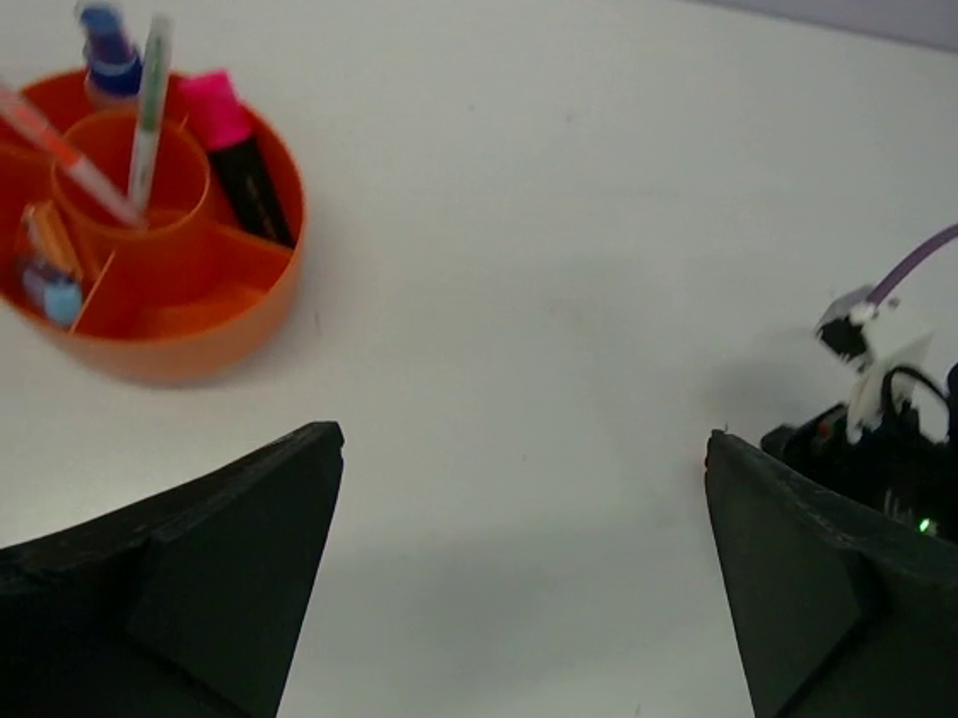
Euclidean distance to the round orange plastic organiser cup located at (188,293) from fingertips ... 29 centimetres
